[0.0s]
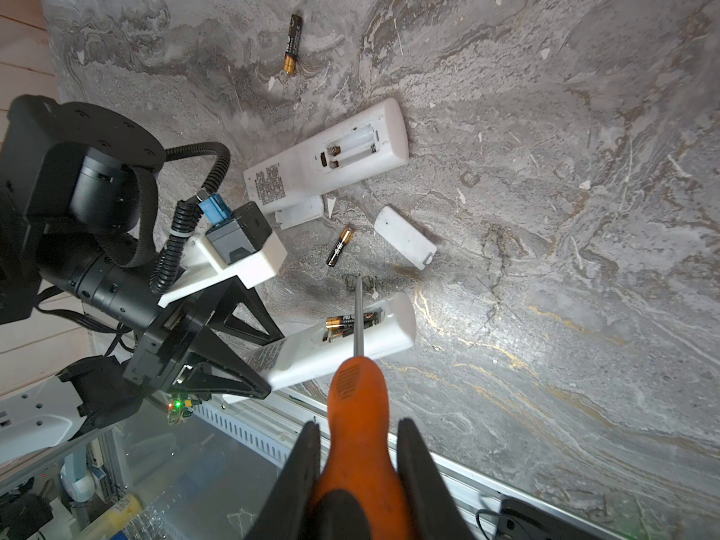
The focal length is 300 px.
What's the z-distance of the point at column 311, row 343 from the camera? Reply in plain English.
Looking through the camera, the point at column 311, row 343 is about 9.9 inches away.

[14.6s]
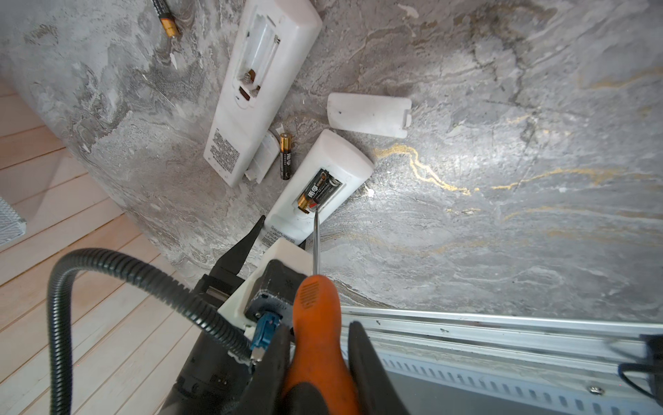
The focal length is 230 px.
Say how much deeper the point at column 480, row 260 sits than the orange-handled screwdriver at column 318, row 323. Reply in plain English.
The extra depth of the point at column 480, row 260 over the orange-handled screwdriver at column 318, row 323 is 4.2 inches.

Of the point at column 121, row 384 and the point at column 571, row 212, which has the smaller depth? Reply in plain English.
Out of the point at column 121, row 384 and the point at column 571, row 212, closest to the camera is the point at column 571, row 212.

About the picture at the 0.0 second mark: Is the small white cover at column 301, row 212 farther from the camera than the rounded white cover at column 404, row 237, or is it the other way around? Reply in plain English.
Between the rounded white cover at column 404, row 237 and the small white cover at column 301, row 212, the one that lies farther from the camera is the small white cover.

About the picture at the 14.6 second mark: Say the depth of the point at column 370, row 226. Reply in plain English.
The point at column 370, row 226 has a depth from the camera of 8.8 inches.

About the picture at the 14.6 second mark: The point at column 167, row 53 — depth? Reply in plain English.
The point at column 167, row 53 sits 8.9 inches from the camera.

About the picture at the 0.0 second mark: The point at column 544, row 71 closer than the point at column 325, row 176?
Yes

